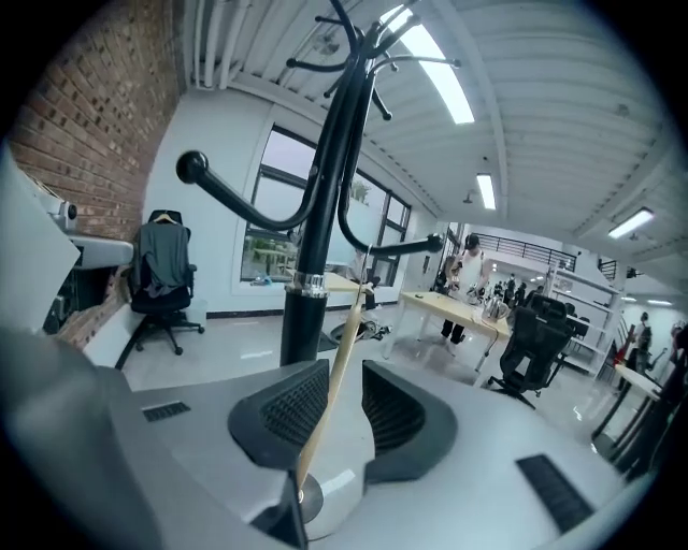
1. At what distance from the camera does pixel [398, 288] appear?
approx. 4.04 meters
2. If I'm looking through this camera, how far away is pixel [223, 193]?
approx. 0.09 meters
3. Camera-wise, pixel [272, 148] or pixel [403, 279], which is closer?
pixel [272, 148]
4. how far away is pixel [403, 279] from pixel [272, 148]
approx. 3.74 meters
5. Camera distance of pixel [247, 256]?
approx. 1.97 meters
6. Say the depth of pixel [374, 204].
approx. 3.16 meters
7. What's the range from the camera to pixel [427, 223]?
approx. 3.94 meters
